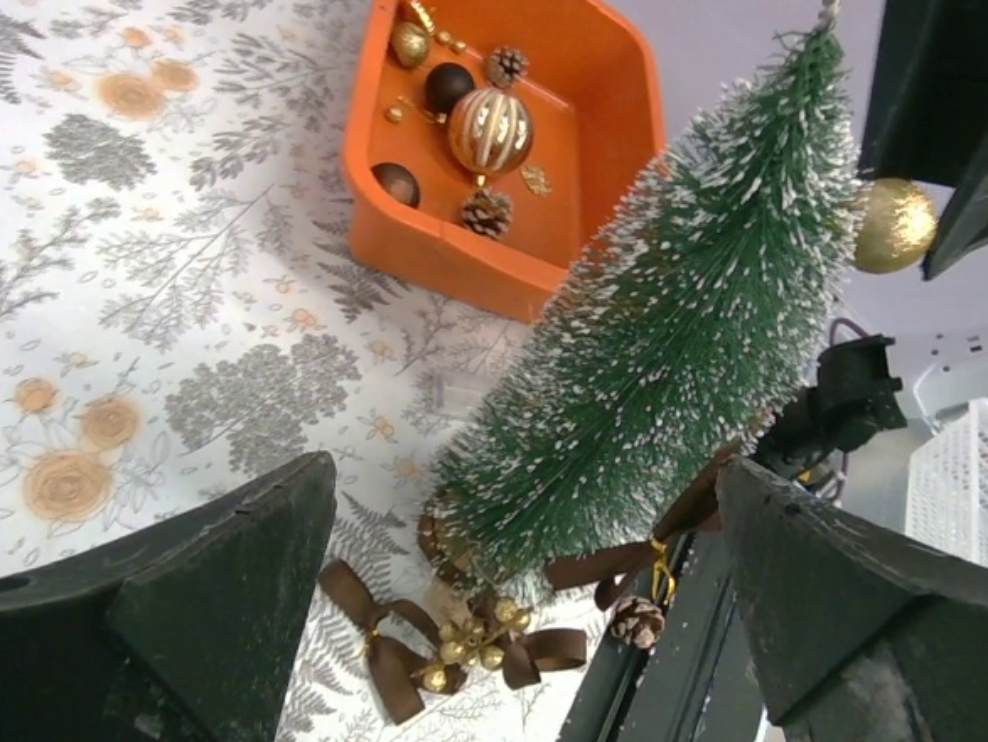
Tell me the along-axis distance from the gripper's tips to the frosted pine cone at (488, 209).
38.6 centimeters
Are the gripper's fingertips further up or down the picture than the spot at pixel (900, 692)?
Up
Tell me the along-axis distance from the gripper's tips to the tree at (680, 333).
6.0 centimeters
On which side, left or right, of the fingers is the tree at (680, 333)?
Right
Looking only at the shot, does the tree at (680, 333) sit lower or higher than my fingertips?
Higher
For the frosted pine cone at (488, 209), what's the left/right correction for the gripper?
Left: 3.6 centimeters
